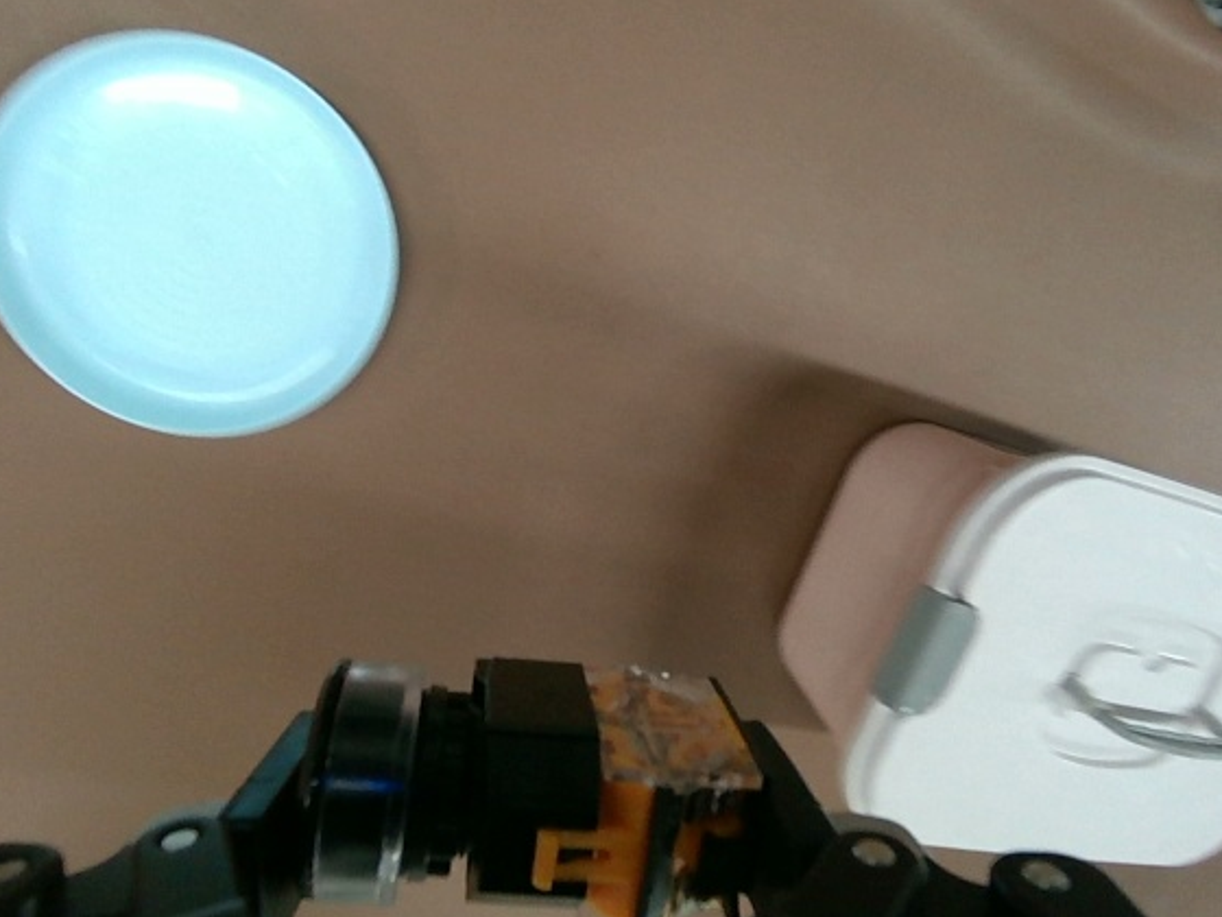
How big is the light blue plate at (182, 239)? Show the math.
Real size ≈ 18.4 cm
Edge pixels: (44, 370), (317, 96)
Size in pixels = √((317 - 44)² + (370 - 96)²) = 387 px
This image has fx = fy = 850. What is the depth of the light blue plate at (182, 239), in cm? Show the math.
Distance from the camera = focal length · real size / size in pixels = 850 · 18.4 / 387 = 40.4 cm
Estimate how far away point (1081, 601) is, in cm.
44.2
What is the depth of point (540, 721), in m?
0.124
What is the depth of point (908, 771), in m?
0.450
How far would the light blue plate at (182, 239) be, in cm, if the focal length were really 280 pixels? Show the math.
Distance from the camera = focal length · real size / size in pixels = 280 · 18.4 / 387 = 13.3 cm
